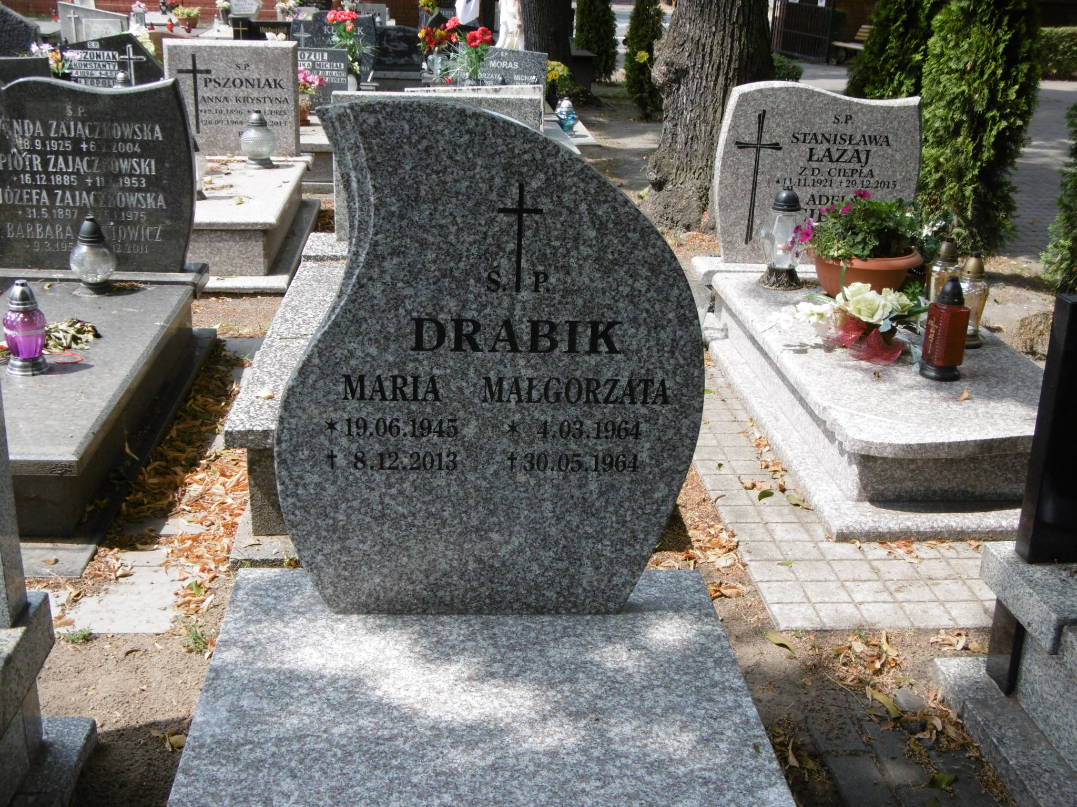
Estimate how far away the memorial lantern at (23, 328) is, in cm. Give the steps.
Edges: (20, 280), (29, 376)
Actual span: about 25.8 cm
Span in the image = sqrt((29 - 20)^2 + (376 - 280)^2) = 96 px
Focal length: about 1340 px
Distance from the camera = focal length * actual span / span in the image = 1340 * 25.8 / 96 = 360.1 cm
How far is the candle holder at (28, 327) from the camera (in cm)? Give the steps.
Edges: (20, 279), (29, 376)
Actual span: about 25.9 cm
Span in the image = sqrt((29 - 20)^2 + (376 - 279)^2) = 97 px
Distance from the camera = focal length * actual span / span in the image = 1340 * 25.9 / 97 = 357.8 cm
